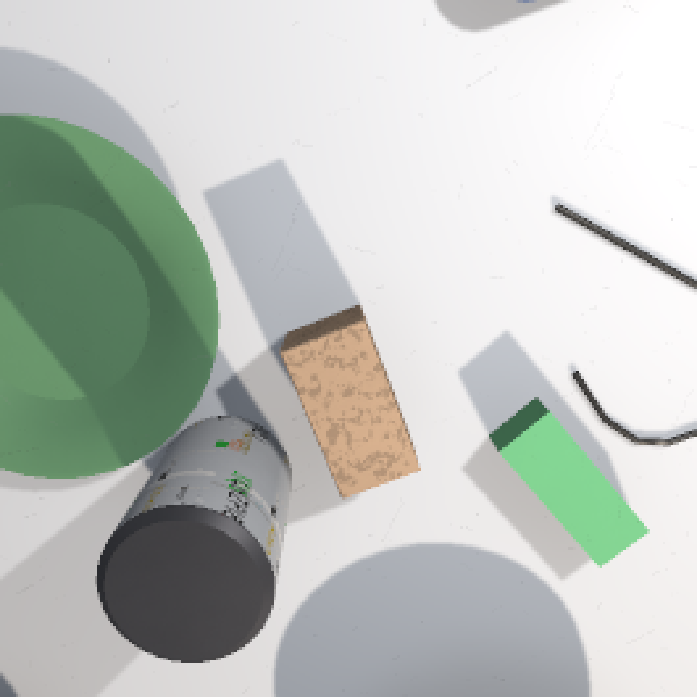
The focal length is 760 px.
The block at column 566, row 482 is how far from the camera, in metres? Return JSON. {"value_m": 0.362}
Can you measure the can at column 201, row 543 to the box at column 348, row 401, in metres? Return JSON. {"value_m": 0.097}
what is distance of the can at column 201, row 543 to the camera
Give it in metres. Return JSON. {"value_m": 0.263}
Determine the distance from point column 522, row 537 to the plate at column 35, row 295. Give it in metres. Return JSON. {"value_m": 0.273}
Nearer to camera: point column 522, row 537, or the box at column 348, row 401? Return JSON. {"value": "box at column 348, row 401"}
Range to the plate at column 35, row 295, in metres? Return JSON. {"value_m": 0.365}
